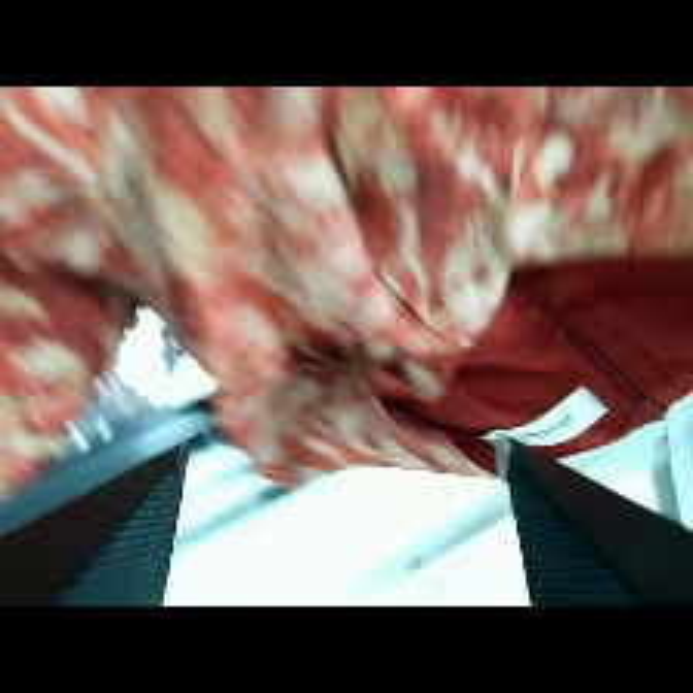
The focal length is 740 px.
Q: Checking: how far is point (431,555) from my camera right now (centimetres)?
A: 44.7 cm
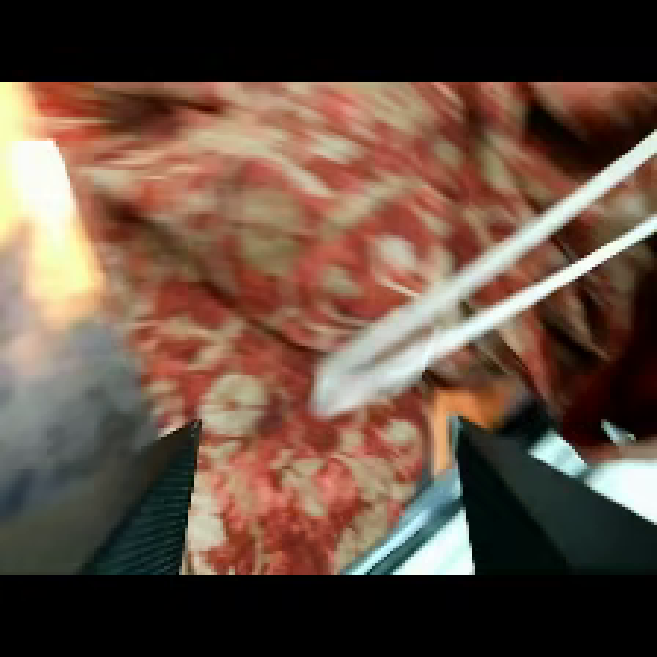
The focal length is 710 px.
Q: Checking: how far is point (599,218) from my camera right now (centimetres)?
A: 42.1 cm
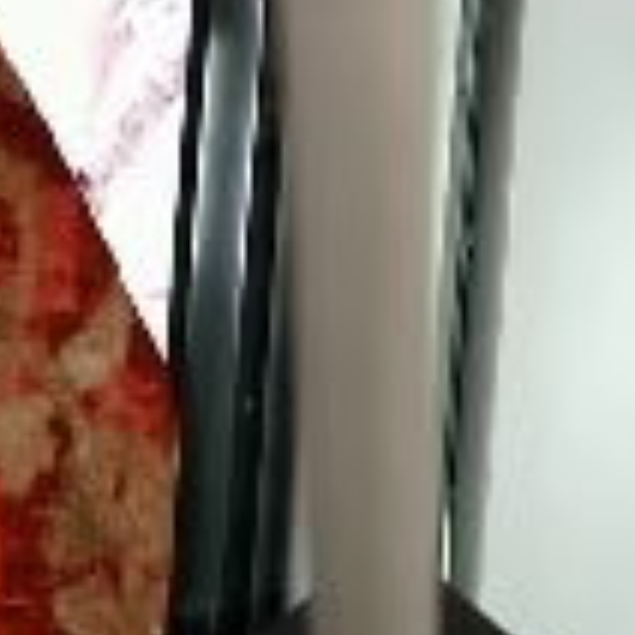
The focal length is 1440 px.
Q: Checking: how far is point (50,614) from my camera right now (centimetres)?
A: 25.8 cm
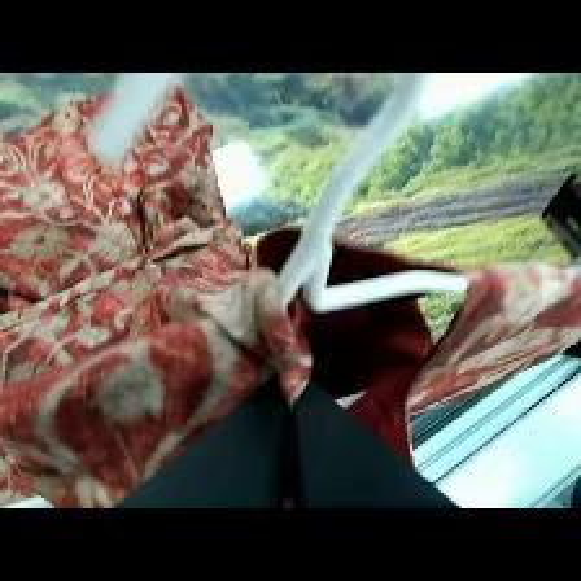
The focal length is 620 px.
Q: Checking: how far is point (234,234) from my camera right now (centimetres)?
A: 60.4 cm
